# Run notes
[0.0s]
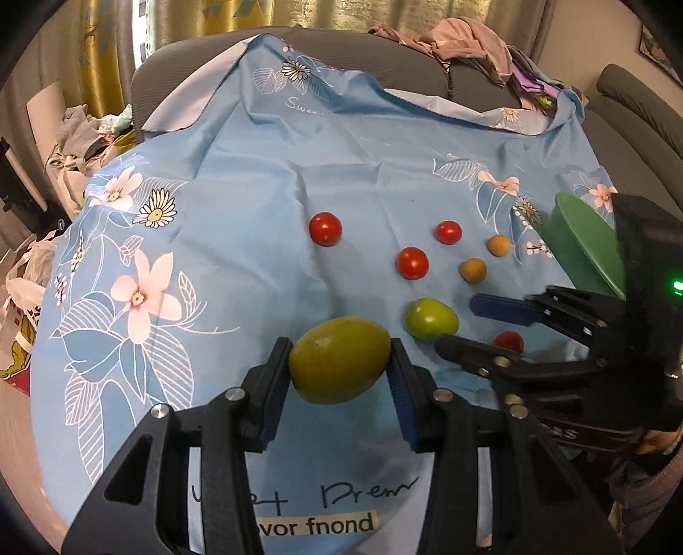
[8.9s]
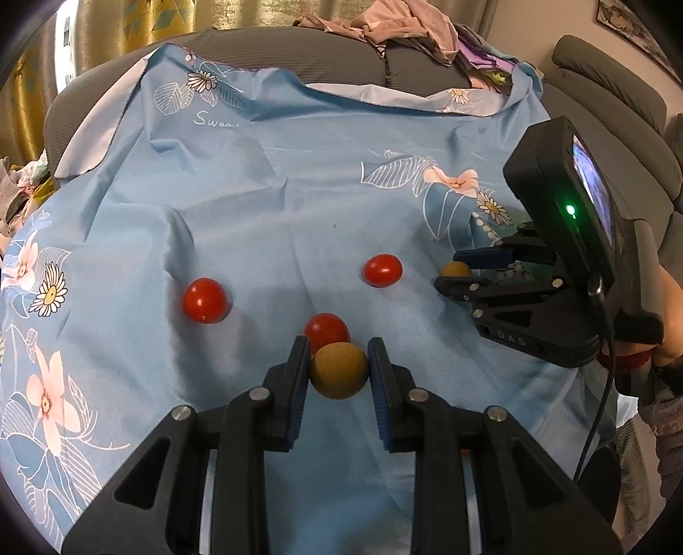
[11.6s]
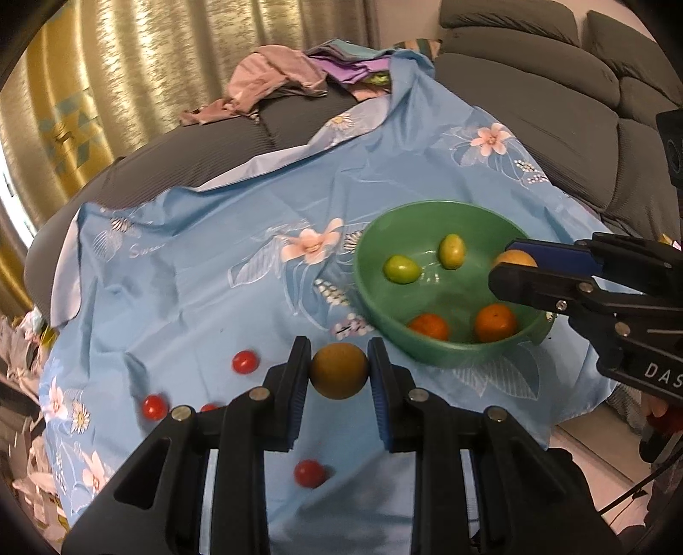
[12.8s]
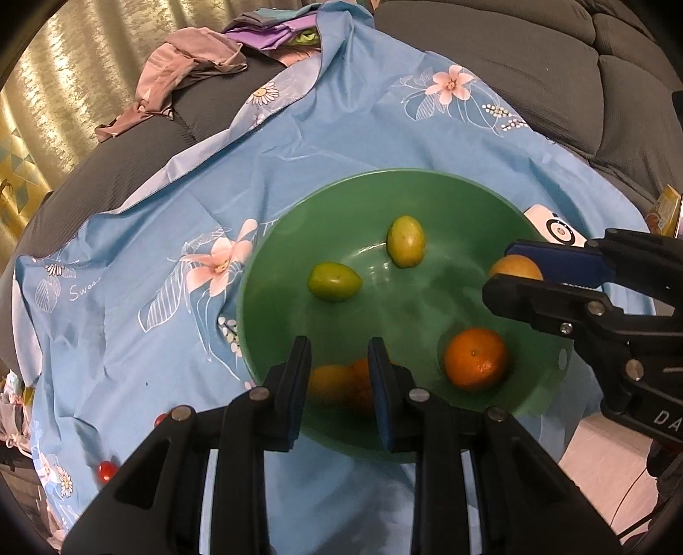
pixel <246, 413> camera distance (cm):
6.5
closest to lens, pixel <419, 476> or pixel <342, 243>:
pixel <419, 476>
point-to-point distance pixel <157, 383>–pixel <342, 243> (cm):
24.7
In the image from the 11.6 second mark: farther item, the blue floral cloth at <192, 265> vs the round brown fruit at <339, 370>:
blue floral cloth
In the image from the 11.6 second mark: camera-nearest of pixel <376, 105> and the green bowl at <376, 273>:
green bowl at <376, 273>
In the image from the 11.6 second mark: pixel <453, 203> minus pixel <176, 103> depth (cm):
-35.4
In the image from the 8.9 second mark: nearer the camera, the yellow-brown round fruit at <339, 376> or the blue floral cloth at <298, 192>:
yellow-brown round fruit
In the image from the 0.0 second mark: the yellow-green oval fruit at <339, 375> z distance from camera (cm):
9.4
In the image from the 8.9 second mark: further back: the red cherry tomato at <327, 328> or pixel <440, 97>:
pixel <440, 97>
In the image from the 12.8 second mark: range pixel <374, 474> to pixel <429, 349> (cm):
10.3
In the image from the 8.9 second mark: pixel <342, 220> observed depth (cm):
24.9
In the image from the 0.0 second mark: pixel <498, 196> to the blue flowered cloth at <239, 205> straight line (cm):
32.6
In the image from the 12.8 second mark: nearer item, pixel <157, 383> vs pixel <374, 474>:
pixel <374, 474>
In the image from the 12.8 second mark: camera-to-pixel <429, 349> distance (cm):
19.0
